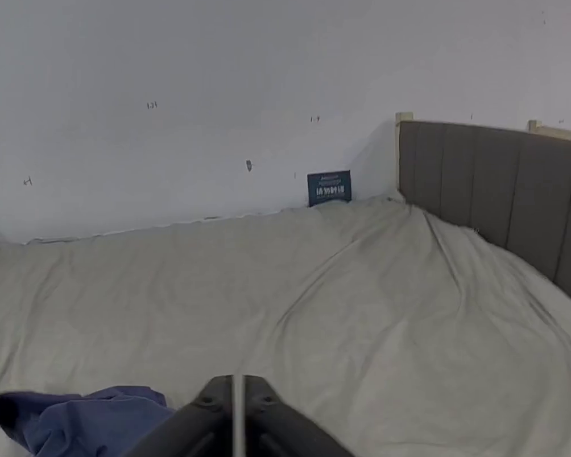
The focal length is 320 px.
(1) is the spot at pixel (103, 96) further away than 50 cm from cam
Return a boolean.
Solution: true
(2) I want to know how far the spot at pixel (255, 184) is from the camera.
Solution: 124.8 cm
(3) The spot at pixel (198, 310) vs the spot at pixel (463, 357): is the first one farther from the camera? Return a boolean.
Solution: true
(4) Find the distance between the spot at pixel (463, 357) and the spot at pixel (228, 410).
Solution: 46.0 cm
